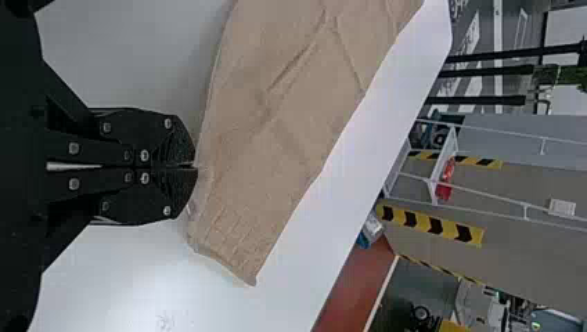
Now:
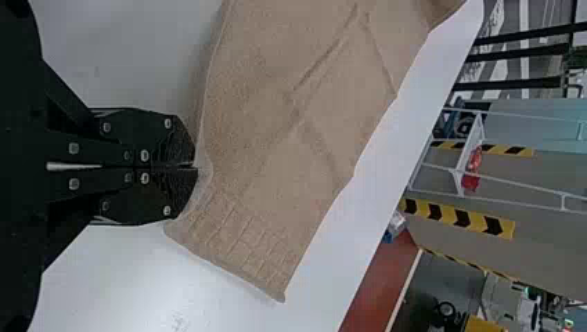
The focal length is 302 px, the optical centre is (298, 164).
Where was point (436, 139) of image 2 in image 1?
[414, 148]
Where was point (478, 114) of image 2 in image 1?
[452, 127]
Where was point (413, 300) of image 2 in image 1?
[389, 305]
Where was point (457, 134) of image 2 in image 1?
[433, 145]
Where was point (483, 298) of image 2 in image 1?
[457, 303]
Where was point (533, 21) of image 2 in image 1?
[506, 42]
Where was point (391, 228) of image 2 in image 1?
[368, 234]
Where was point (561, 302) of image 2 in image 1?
[529, 306]
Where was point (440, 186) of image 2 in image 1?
[416, 194]
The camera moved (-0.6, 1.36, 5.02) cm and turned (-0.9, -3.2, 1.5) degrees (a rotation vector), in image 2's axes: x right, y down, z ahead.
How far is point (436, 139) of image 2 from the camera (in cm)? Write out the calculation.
Match in image 1: (414, 148)
Lens distortion: small
Corrected for the turn = (414, 148) rotated by (0.9, 3.2, -1.5) degrees = (433, 139)
Disparity in x = 433 - 436 = -3 px, too small to triangulate
Depth: about 265.0 cm
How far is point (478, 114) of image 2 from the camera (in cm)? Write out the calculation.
Match in image 1: (452, 127)
Lens distortion: small
Corrected for the turn = (452, 127) rotated by (0.9, 3.2, -1.5) degrees = (473, 117)
Disparity in x = 473 - 478 = -5 px, too small to triangulate
Depth: about 212.5 cm
